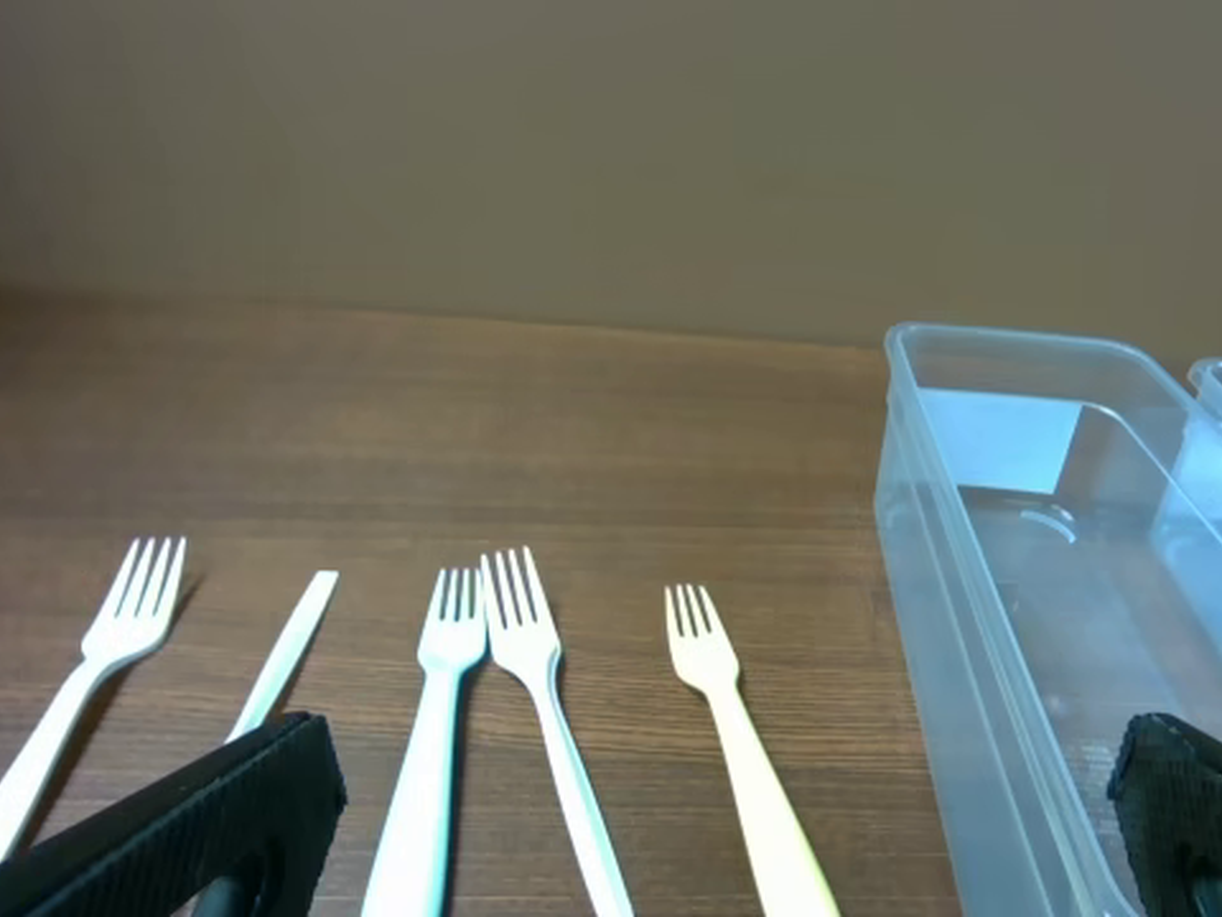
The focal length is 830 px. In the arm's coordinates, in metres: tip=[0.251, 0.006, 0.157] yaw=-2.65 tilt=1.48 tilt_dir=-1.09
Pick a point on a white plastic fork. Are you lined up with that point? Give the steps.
White plastic fork: at (126, 635)
Where the gripper would land, going straight down: below the picture
Error right in the picture: about -0.225 m
Error up in the picture: about 0.175 m
Picture right, in the arm's axes = (cos(yaw), sin(yaw)) = (cos(-2.65), sin(-2.65)) = (-0.882, -0.472)
Picture up, in the arm's axes = (-sin(yaw), cos(yaw)) = (0.472, -0.882)
Move = error right * picture right + error up * picture up = -0.225 * (-0.882, -0.472) + 0.175 * (0.472, -0.882) = (0.281, -0.048) m
Target = tip + move = (0.251, 0.006) + (0.281, -0.048) = (0.532, -0.042) m
Distance to move = sqrt(0.281^2 + (-0.048)^2) = 0.285 m
Lined up (within 0.02 m)? 0.285 >= 0.02, so no
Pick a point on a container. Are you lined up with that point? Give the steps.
Container: at (1121, 576)
Where the gripper would land, going straight down: below the picture
Error right in the picture: about 0.209 m
Error up in the picture: about 0.258 m
Picture right, in the arm's axes = (cos(yaw), sin(yaw)) = (cos(-2.65), sin(-2.65)) = (-0.882, -0.472)
Picture up, in the arm's axes = (-sin(yaw), cos(yaw)) = (0.472, -0.882)
Move = error right * picture right + error up * picture up = 0.209 * (-0.882, -0.472) + 0.258 * (0.472, -0.882) = (-0.063, -0.326) m
Target = tip + move = (0.251, 0.006) + (-0.063, -0.326) = (0.188, -0.320) m
Distance to move = sqrt((-0.063)^2 + (-0.326)^2) = 0.332 m
Lined up (within 0.02 m)? 0.332 >= 0.02, so no
